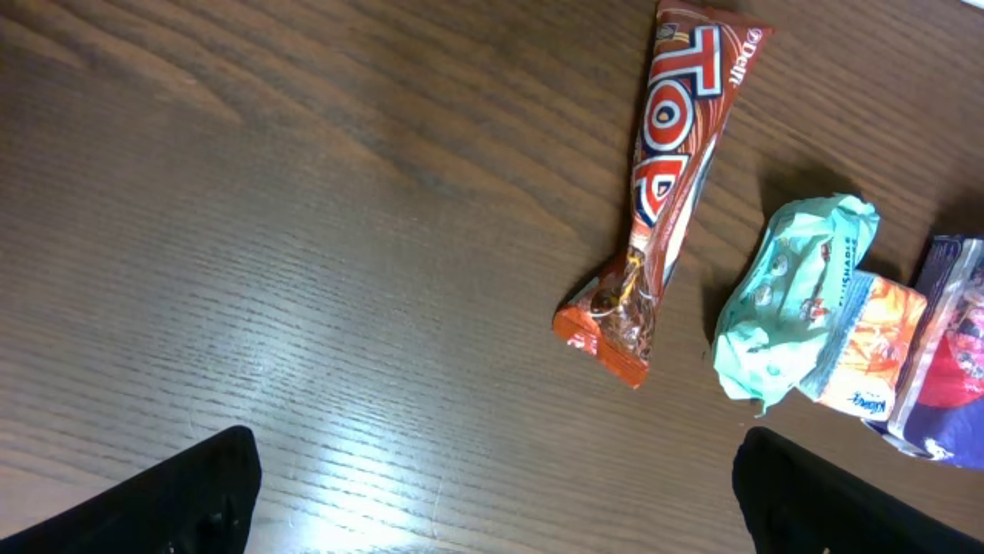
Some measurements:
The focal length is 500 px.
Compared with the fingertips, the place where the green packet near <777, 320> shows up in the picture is higher.
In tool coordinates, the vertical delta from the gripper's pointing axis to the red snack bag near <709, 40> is 2.8 inches up.
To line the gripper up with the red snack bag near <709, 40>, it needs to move 3.5 inches right.
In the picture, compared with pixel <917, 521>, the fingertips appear higher.
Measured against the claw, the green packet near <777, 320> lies right.
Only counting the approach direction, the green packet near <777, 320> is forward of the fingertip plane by 5.4 inches.
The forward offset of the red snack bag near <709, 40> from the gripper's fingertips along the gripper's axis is 6.3 inches.
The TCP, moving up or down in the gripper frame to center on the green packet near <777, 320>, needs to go 2.0 inches down.
